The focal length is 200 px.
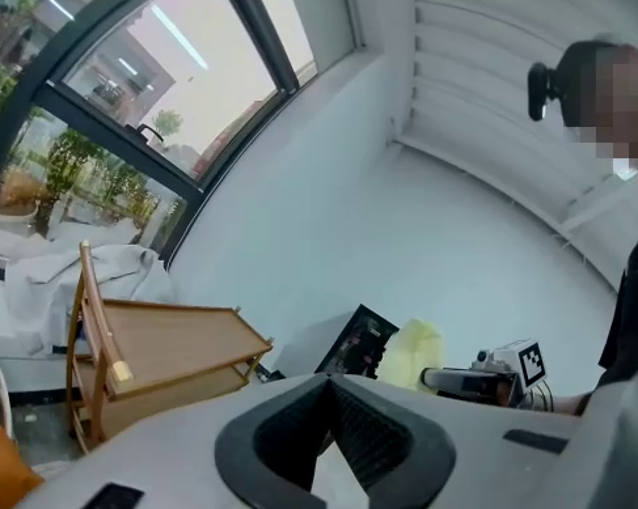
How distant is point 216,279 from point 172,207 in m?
0.518

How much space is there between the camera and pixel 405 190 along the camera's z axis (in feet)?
5.922

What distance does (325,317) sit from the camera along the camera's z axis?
1.647 meters

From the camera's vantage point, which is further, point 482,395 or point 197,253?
point 197,253

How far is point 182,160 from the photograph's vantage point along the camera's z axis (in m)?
0.809

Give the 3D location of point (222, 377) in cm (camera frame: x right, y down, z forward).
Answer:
(-42.6, 52.2, 70.8)

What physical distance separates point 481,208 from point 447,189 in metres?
0.386

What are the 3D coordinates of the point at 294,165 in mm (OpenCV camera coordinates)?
(-137, -496, 1066)

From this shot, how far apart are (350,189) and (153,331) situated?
175.9 cm

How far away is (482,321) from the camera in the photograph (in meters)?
1.335

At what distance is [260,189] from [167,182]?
44.2 cm

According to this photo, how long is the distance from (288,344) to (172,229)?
4.238ft

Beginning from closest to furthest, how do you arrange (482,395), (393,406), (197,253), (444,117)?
(393,406) < (482,395) < (197,253) < (444,117)

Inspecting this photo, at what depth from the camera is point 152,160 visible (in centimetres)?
66.4

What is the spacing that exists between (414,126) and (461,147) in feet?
1.719

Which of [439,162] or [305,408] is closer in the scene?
[305,408]

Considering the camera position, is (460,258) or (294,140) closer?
(294,140)

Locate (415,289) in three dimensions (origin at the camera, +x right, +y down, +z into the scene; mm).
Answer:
(818, 286, 1546)

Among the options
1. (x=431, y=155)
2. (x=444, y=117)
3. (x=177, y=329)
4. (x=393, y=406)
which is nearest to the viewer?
(x=393, y=406)

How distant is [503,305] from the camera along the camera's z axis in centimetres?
132.1

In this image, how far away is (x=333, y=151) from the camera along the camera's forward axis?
1.290m

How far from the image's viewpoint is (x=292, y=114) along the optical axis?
1.011 metres

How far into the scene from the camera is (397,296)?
5.142 ft
